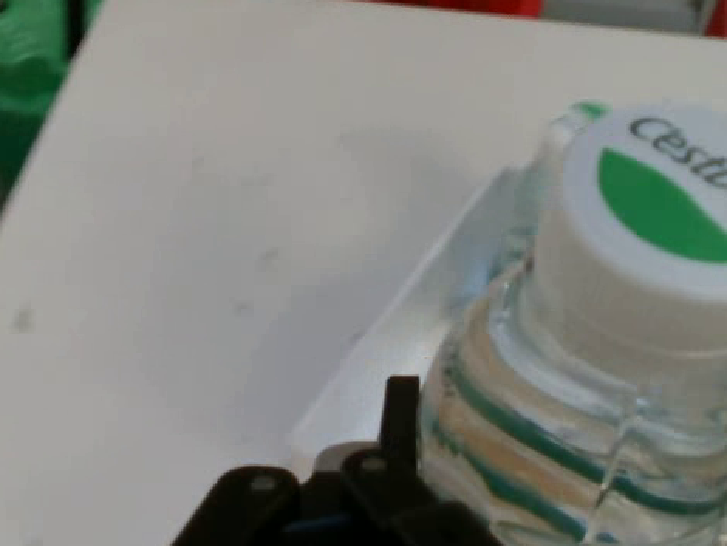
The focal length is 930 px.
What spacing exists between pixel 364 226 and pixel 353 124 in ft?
0.279

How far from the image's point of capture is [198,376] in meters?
0.521

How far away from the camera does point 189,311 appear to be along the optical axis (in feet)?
1.788

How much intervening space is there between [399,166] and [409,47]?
0.109 m

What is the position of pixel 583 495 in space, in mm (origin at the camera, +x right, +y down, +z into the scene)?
(33, 33, 140)

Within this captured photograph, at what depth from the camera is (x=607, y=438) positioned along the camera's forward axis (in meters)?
0.135

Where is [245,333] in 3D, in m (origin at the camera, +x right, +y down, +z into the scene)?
(-0.068, 0.035, 0.536)

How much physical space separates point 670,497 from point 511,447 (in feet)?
0.078

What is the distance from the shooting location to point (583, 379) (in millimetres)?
134

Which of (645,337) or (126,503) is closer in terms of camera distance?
(645,337)

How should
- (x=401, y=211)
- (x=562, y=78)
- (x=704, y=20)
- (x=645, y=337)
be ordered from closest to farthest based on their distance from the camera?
(x=645, y=337)
(x=401, y=211)
(x=562, y=78)
(x=704, y=20)

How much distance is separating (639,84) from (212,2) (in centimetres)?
31.4

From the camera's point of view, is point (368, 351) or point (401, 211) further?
point (401, 211)

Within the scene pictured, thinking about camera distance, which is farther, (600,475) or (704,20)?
(704,20)

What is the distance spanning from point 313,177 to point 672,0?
36.96 inches

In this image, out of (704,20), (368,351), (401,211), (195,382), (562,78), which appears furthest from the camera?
(704,20)

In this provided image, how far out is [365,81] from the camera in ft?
2.114

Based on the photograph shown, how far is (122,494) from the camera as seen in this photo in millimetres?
485

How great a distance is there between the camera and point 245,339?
1.749 feet

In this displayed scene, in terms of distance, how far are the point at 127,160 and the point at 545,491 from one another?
51.5 centimetres

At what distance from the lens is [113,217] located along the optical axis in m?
0.586

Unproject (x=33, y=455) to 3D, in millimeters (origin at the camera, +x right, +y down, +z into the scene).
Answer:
(-174, 96, 499)

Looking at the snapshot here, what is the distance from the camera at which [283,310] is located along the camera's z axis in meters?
0.544
